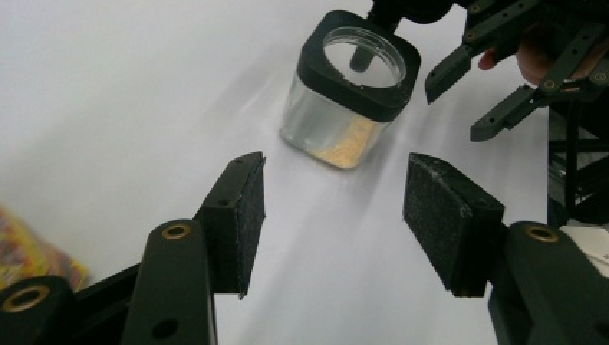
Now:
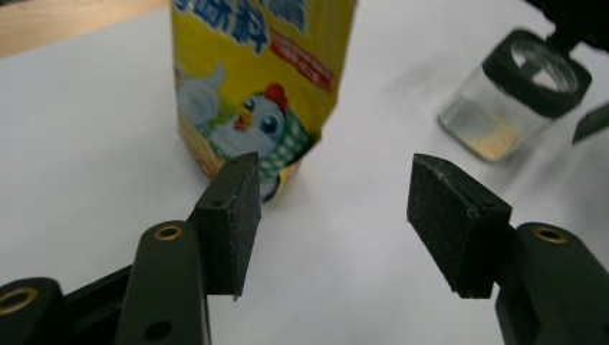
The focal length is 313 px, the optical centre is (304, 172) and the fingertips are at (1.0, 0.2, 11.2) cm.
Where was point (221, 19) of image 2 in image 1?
out of view
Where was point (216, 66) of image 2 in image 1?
out of view
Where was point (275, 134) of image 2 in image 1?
out of view
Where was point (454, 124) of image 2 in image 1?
[299, 137]
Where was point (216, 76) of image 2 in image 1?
out of view
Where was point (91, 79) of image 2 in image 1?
out of view
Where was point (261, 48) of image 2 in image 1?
out of view
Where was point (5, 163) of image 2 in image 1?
out of view
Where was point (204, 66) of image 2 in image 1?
out of view
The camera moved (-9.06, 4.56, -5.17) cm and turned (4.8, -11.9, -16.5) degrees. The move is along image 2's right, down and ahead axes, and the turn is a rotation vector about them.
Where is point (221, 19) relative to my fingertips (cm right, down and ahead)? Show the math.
Same point in image 1: out of view, so can't triangulate
Estimated depth ≈ 13.9 cm
Right of the camera = (x − centre x) × depth ÷ focal length = (221 − 304) × 13.9 ÷ 313 = -3.7 cm
Down from the camera = (y − centre y) × depth ÷ focal length = (19 − 172) × 13.9 ÷ 313 = -6.8 cm
Offset = (right, down, depth) − fingertips = (-3.7, -6.8, 13.9) − (1.0, 0.2, 11.2) = (-4.7, -7.0, 2.7) cm
Between the fingers? no
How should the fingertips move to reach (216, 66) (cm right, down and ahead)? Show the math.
Same point in image 1: out of view, so can't triangulate
Estimated depth ≈ 15.2 cm
Right of the camera = (x − centre x) × depth ÷ focal length = (216 − 304) × 15.2 ÷ 313 = -4.3 cm
Down from the camera = (y − centre y) × depth ÷ focal length = (66 − 172) × 15.2 ÷ 313 = -5.1 cm
Offset = (right, down, depth) − fingertips = (-4.3, -5.1, 15.2) − (1.0, 0.2, 11.2) = (-5.3, -5.3, 4.0) cm
Between the fingers? no
